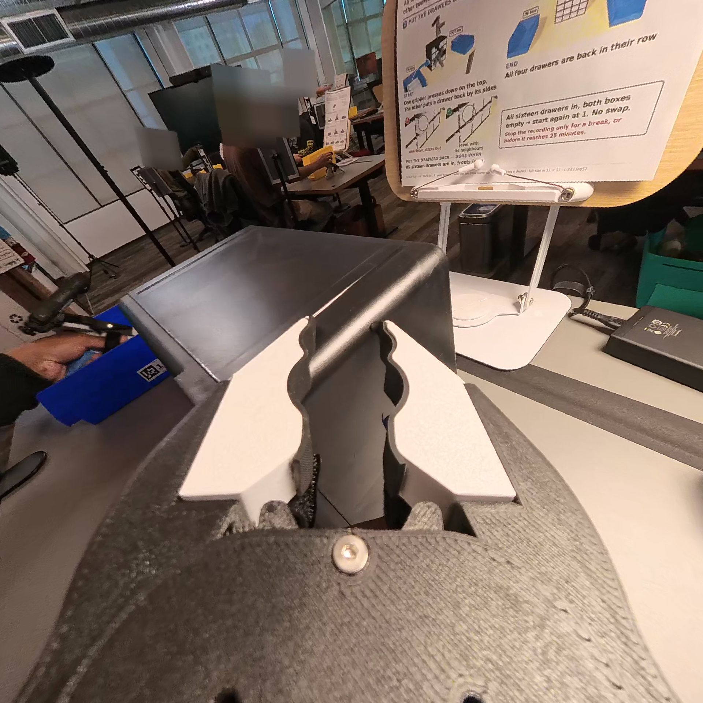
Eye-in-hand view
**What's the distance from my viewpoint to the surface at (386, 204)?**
353.6 centimetres

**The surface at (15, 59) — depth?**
205.6 centimetres

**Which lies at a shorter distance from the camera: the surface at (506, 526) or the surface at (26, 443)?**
the surface at (506, 526)

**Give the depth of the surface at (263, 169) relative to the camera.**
204.6 centimetres

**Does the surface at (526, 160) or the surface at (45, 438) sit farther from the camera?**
the surface at (45, 438)

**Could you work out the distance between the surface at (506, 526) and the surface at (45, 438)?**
75.9 centimetres

